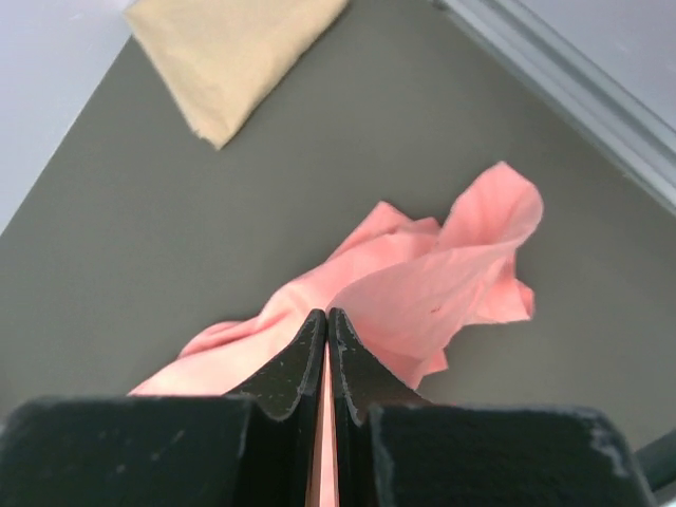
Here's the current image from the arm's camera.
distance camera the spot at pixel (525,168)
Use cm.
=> 36 centimeters.
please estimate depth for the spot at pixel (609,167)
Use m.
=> 0.33 meters.
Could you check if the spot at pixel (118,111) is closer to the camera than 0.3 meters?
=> No.
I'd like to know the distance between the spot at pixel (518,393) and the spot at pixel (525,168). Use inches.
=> 8 inches.
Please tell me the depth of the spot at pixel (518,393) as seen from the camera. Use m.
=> 0.36 meters.
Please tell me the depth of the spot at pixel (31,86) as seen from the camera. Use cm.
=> 51 centimeters.
